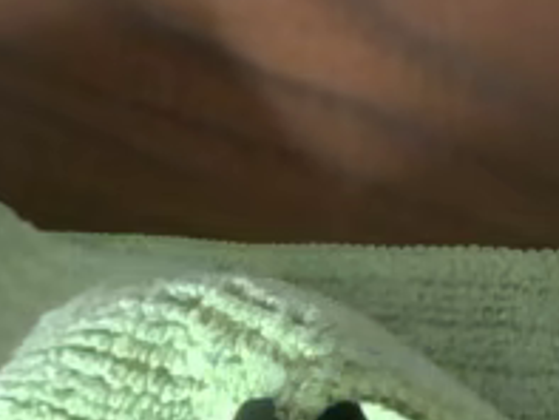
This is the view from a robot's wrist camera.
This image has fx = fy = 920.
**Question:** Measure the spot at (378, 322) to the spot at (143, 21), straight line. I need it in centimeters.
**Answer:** ~10.1 cm

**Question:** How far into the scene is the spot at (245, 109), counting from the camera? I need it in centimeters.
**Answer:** ~21.3 cm

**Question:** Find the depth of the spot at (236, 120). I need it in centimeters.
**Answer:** ~21.4 cm

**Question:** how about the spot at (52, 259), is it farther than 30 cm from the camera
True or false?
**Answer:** False

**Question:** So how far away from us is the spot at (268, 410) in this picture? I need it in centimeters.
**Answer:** ~9.0 cm

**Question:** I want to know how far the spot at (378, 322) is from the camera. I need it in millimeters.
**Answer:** ~183 mm

